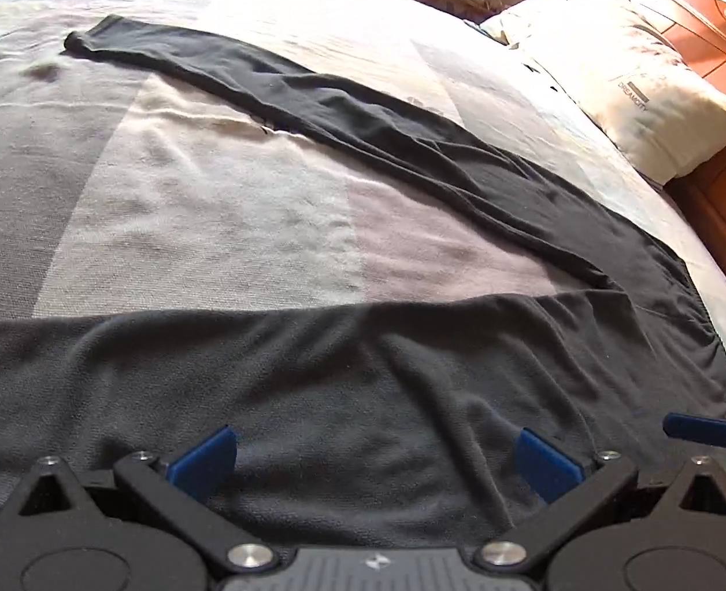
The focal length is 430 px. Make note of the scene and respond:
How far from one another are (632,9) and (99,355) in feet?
4.486

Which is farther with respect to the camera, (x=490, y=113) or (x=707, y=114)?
(x=707, y=114)

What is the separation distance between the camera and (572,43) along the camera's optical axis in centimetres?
96.7

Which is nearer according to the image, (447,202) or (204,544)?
(204,544)

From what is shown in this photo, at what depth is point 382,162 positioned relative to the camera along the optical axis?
33.8cm

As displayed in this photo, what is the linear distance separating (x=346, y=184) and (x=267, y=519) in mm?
234

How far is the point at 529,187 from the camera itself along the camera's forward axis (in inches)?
17.34

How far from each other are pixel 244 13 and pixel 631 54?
0.915m

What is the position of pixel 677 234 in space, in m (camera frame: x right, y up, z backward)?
(0.603, 0.130, -0.666)

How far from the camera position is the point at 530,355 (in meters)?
0.252

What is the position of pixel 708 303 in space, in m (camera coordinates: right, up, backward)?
(0.542, -0.001, -0.517)

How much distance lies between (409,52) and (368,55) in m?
0.133

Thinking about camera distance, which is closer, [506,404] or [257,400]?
[257,400]

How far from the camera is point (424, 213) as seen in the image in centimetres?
32.2

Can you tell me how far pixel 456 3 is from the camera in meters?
1.616

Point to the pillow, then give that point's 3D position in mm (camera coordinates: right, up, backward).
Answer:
[630,81], at (640, 534, -804)

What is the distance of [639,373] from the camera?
1.011 ft

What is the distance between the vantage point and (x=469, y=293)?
283 millimetres

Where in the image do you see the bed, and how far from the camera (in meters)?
(220, 215), 0.239 meters
